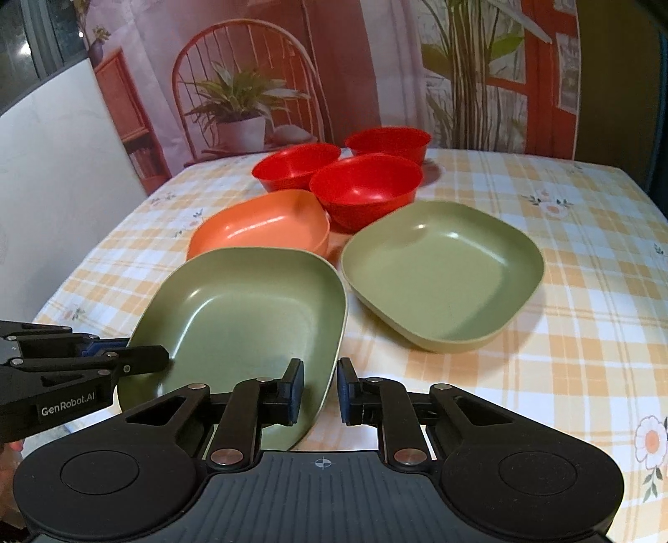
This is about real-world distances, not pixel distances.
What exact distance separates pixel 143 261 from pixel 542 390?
47.1cm

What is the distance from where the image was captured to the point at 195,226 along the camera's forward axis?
423mm

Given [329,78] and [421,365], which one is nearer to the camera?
[421,365]

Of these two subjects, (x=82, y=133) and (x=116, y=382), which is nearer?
(x=116, y=382)

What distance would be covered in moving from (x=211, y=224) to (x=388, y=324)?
249 millimetres

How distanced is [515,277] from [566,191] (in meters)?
0.232

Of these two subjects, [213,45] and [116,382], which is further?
[213,45]

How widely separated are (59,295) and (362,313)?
0.502 metres

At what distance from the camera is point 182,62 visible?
1.849 feet

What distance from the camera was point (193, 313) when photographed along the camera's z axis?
8.21 inches

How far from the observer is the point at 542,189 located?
326 mm

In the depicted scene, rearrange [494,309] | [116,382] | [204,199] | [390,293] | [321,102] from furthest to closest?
[321,102] → [204,199] → [390,293] → [494,309] → [116,382]

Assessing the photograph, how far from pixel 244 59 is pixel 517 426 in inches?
29.38

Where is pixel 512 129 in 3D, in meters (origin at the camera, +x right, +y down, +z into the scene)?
(0.352, -0.299, 0.436)

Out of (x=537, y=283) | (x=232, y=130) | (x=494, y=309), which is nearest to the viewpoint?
(x=537, y=283)

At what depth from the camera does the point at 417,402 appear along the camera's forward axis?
8.5 centimetres

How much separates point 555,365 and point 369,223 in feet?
0.696

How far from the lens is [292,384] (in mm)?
105

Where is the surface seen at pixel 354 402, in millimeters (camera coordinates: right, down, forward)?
(11, 36, 97)

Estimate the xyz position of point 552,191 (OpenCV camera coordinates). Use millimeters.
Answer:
(311, -135, 317)

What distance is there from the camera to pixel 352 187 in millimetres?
357

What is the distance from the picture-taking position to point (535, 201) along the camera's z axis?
30.8 centimetres

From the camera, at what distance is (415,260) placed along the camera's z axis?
0.271 m
